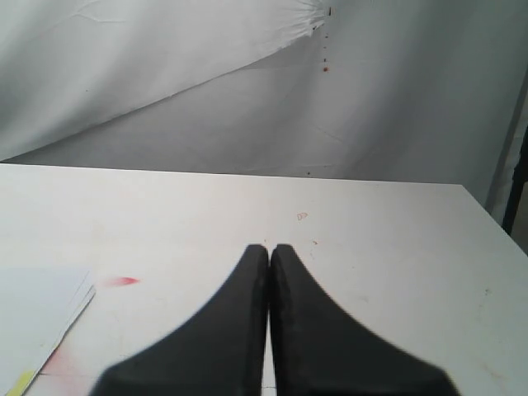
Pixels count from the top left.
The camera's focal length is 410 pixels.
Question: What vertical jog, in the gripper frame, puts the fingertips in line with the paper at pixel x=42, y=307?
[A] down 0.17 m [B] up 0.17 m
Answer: [A] down 0.17 m

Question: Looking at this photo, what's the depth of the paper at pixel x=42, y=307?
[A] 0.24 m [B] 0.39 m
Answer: [B] 0.39 m

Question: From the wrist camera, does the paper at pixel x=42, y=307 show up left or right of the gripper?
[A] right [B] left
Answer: [B] left

